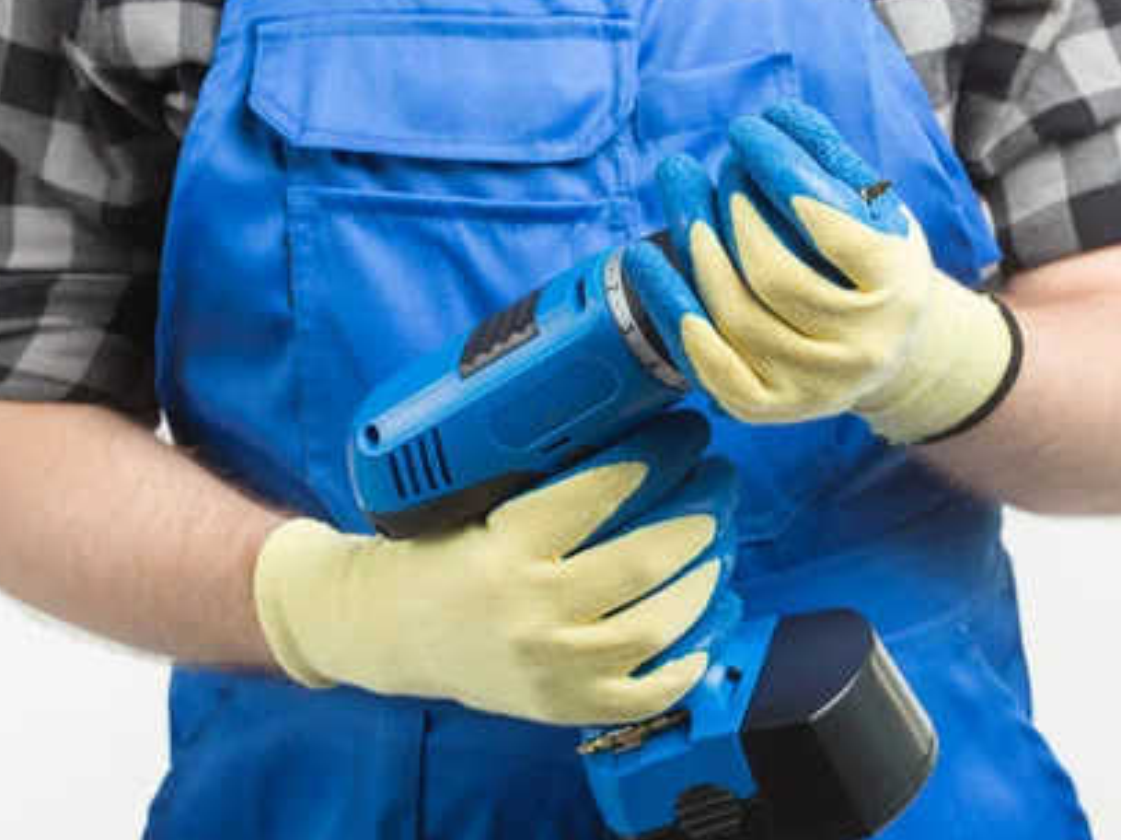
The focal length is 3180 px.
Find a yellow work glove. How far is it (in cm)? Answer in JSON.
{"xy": [525, 589], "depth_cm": 117.5}
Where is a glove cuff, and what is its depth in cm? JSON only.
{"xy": [948, 368], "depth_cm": 121.1}
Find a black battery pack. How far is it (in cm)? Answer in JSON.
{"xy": [802, 761], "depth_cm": 117.1}
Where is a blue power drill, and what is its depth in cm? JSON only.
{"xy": [755, 700], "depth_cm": 118.8}
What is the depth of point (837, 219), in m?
1.111
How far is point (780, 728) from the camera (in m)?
1.169
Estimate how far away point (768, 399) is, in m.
1.136
